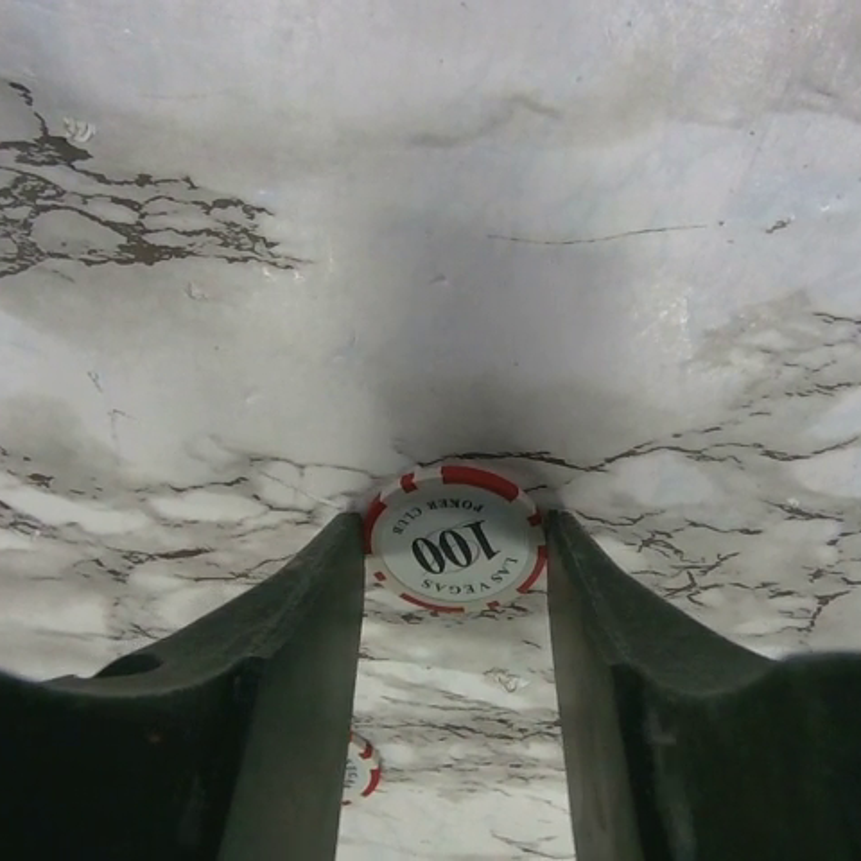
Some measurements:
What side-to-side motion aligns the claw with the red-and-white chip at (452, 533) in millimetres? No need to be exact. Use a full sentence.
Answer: The left-right offset of the red-and-white chip at (452, 533) with respect to the end effector is 1mm left.
